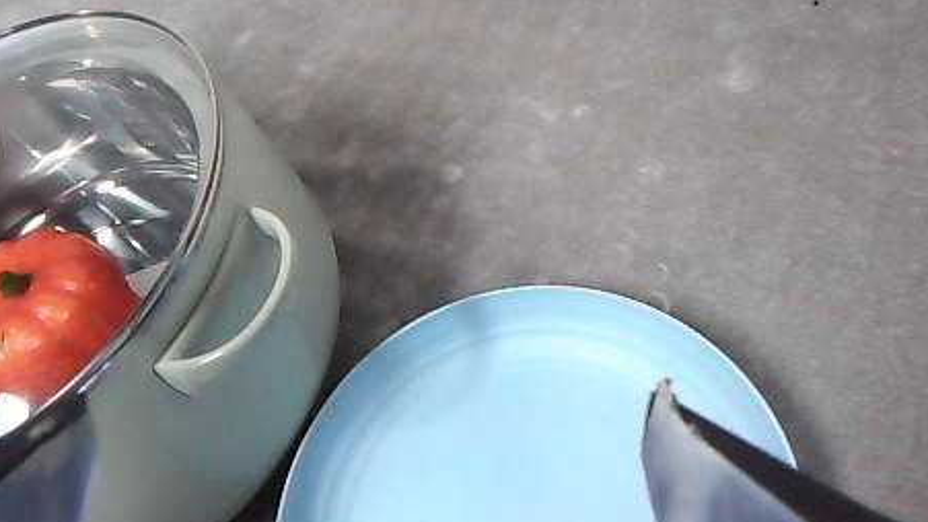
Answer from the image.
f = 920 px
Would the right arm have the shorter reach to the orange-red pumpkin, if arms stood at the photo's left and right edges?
No
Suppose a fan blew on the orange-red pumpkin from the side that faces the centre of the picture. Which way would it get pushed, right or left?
Left
